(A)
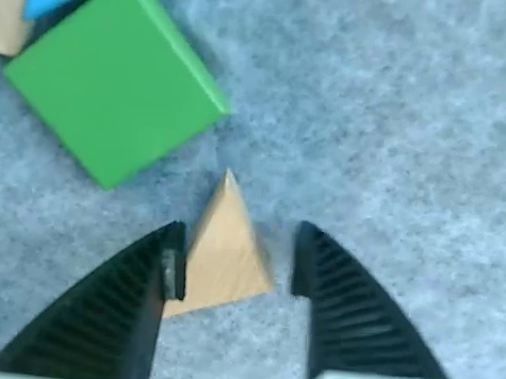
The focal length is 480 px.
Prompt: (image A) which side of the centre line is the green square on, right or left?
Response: Left

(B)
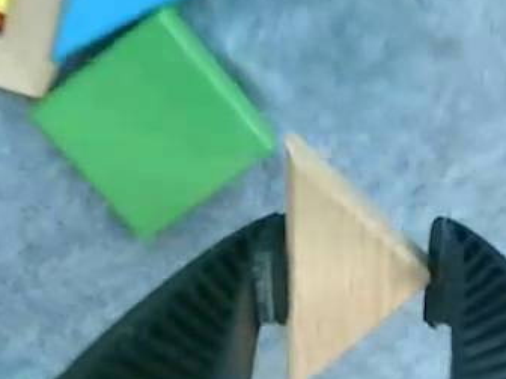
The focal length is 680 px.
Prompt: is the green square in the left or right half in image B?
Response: Left

